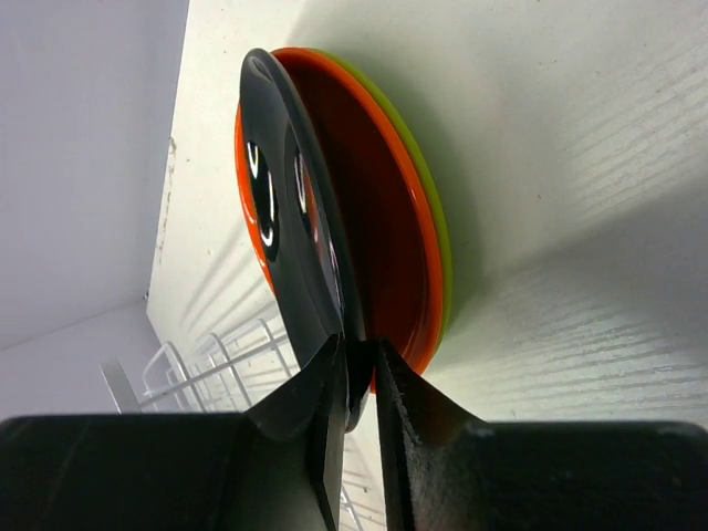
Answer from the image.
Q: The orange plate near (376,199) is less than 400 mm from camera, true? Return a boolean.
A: true
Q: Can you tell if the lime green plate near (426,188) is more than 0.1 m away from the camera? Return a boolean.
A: true
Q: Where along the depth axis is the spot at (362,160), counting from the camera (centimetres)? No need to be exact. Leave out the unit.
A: 16
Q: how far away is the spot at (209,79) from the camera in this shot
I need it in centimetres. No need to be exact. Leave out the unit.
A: 27
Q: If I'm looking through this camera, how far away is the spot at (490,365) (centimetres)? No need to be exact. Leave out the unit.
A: 17
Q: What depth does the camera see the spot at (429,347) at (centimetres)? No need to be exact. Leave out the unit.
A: 16
